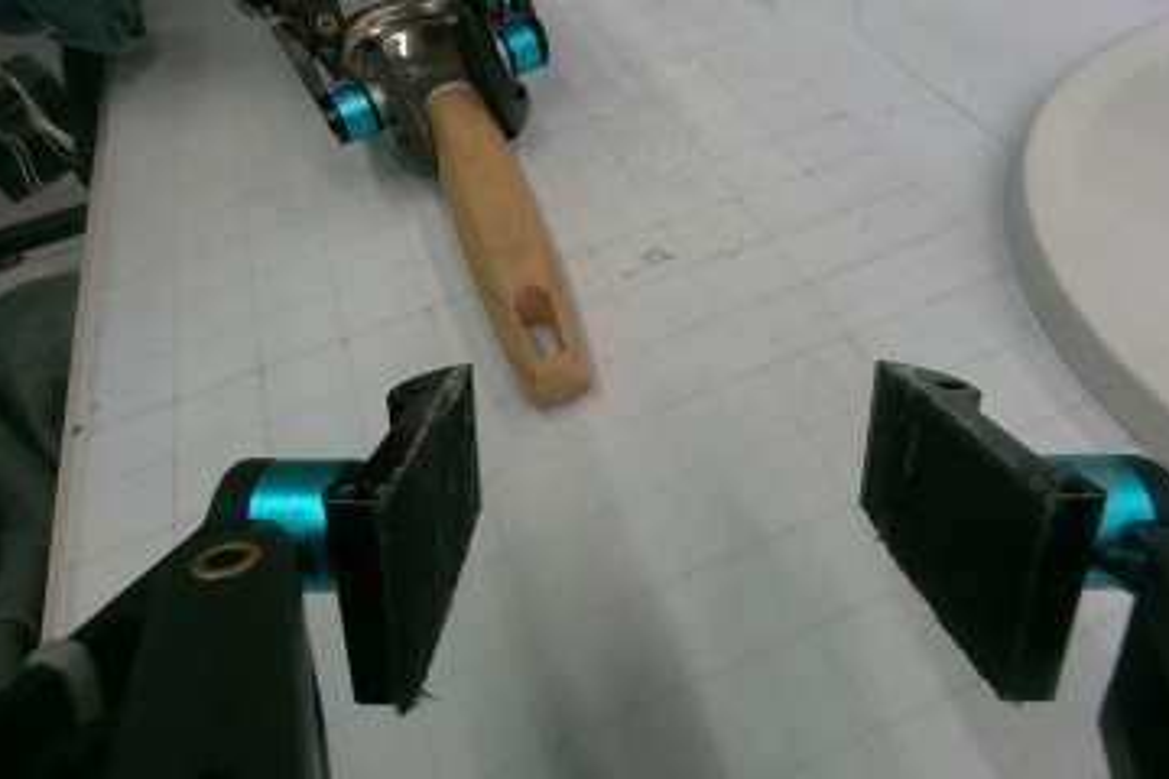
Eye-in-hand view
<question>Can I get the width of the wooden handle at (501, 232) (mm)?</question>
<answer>21</answer>
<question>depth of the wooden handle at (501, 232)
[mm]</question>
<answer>184</answer>
